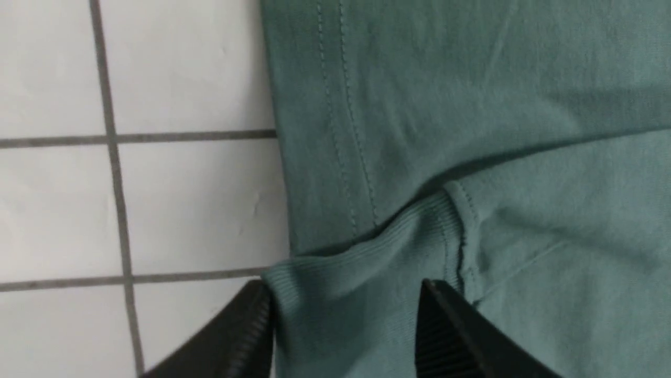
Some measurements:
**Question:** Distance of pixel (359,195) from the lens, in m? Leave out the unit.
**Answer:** 0.132

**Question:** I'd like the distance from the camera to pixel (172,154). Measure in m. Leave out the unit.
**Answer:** 0.135

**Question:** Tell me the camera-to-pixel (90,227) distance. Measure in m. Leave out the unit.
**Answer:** 0.136

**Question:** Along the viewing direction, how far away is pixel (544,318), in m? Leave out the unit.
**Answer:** 0.150

